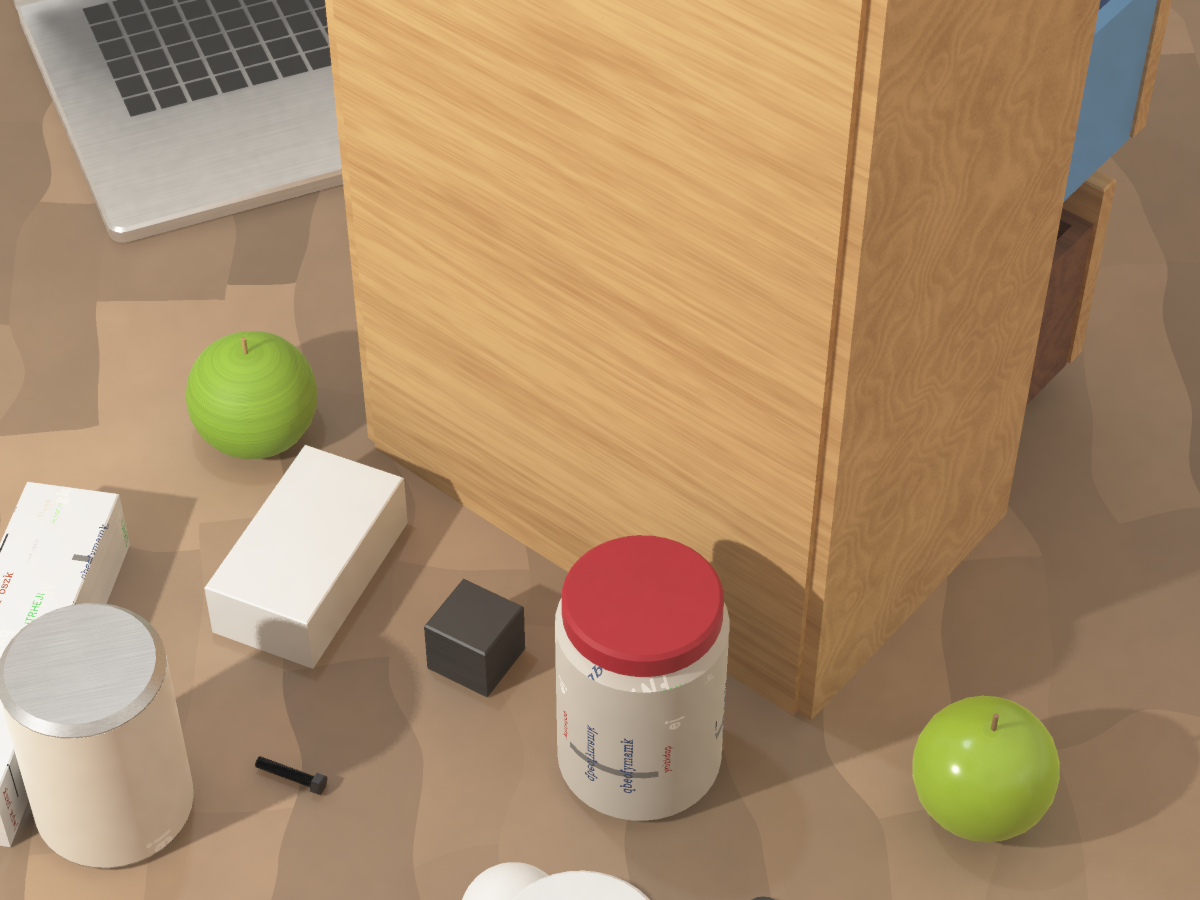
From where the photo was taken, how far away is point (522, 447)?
1.238 metres

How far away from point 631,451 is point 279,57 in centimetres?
48.3

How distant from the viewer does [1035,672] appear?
4.063ft

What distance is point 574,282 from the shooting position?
112.5 cm

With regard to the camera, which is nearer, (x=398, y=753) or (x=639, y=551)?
(x=639, y=551)

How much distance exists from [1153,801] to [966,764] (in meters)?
0.113

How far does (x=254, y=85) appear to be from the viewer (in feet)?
4.993

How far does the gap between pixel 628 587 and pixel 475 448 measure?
18.3 cm

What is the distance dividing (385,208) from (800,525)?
0.251m

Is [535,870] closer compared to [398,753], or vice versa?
[535,870]

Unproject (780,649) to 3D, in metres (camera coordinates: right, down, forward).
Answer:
(0.085, 0.094, 1.193)

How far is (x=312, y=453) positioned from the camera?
128.7 cm

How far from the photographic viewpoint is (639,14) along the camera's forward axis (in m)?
0.988

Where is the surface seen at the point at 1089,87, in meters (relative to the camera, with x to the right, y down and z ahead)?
(0.229, -0.170, 1.182)

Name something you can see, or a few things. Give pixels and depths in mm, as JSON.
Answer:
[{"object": "bolt", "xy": [293, 774], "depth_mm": 1189}, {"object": "can", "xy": [97, 734], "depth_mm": 1083}]

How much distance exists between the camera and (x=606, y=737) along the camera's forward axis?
1130 millimetres

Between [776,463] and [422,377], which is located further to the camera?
[422,377]

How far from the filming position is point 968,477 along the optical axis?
123.0cm
